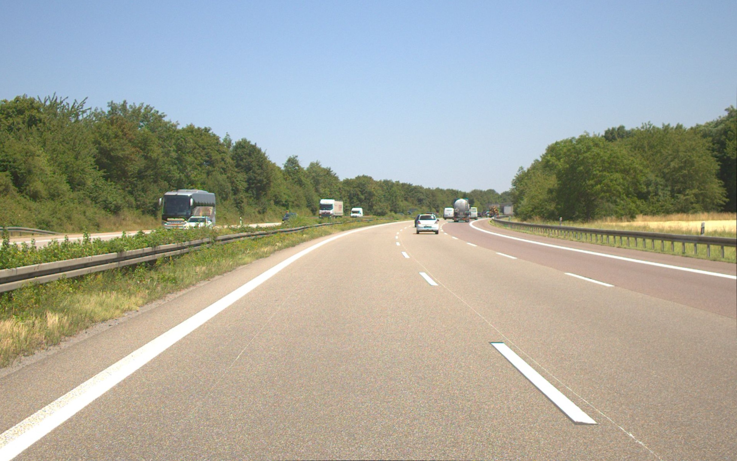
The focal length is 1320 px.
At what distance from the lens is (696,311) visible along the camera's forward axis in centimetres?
2098

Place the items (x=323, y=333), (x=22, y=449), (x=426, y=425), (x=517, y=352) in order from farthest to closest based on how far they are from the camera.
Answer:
(x=323, y=333) > (x=517, y=352) > (x=426, y=425) > (x=22, y=449)

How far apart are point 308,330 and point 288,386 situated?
5466 millimetres

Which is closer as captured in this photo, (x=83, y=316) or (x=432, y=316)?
(x=83, y=316)

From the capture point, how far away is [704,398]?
36.1ft

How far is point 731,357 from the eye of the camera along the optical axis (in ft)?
46.8

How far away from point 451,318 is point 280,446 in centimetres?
1066

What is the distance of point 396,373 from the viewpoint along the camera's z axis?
41.0ft

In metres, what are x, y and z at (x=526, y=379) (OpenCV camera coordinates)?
(1.48, 1.41, 12.13)

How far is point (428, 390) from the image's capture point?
1136cm

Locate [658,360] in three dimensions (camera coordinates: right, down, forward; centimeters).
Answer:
(308, 141, 1382)

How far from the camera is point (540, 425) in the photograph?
9.56 m

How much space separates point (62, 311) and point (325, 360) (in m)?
5.32

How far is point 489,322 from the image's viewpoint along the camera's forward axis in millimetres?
18307

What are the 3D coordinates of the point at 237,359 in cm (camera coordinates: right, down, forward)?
(-133, 138, 1362)

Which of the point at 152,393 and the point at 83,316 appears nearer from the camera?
the point at 152,393

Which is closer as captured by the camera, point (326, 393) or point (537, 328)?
point (326, 393)

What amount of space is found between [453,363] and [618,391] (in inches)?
92.9

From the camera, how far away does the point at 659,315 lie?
20.0 metres

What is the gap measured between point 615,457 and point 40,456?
3594 millimetres

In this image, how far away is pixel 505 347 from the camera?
15034mm

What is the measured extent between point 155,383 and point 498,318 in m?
8.32

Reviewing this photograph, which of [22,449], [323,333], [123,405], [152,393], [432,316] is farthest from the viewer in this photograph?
[432,316]
